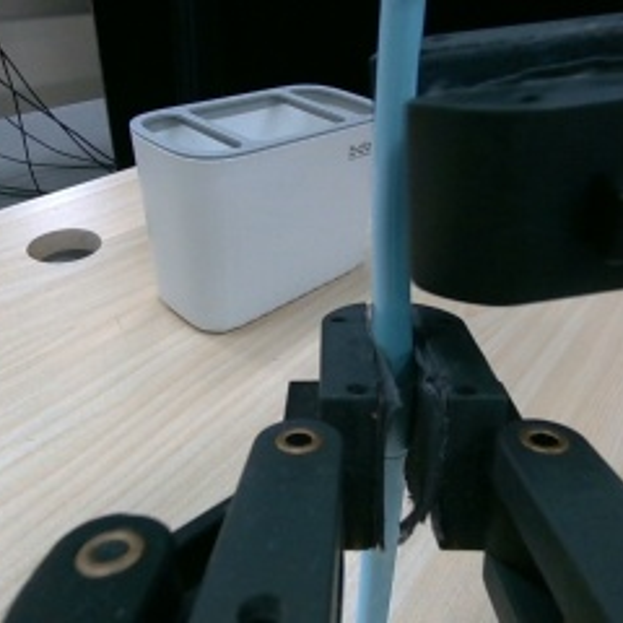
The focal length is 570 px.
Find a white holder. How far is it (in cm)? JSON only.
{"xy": [255, 162], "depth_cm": 28.0}
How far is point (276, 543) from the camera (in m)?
0.065
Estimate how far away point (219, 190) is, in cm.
27.9
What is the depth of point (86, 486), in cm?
24.5
